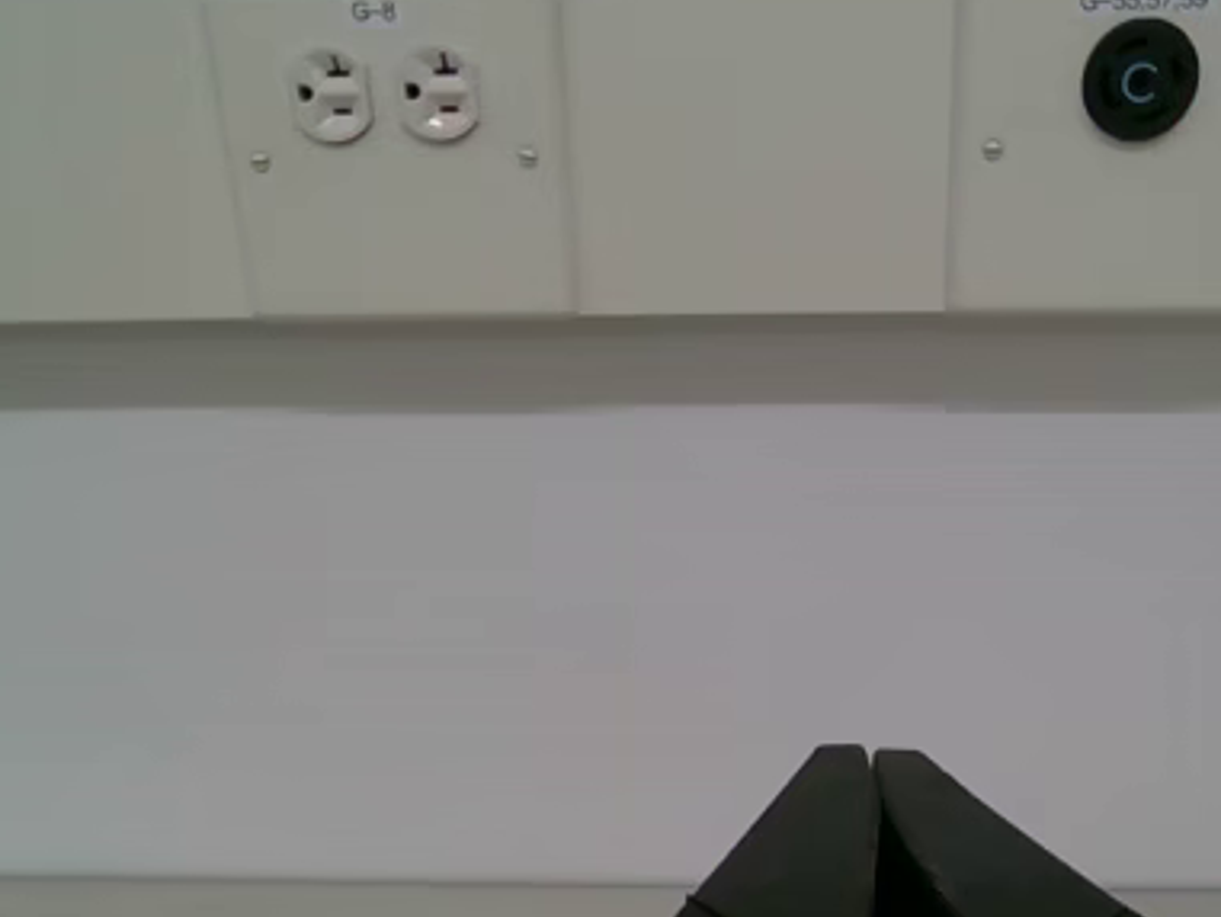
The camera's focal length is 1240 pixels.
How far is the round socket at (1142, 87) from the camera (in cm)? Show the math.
Actual size ≈ 4.2 cm
Edges: (1142, 20), (1142, 142)
Apparent size = 142 - 20 = 122 px
Depth = focal length × actual size / apparent size = 1240 × 4.2 / 122 = 42.7 cm
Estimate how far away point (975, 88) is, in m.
0.460
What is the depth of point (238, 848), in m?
0.676
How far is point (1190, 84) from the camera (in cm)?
45.3
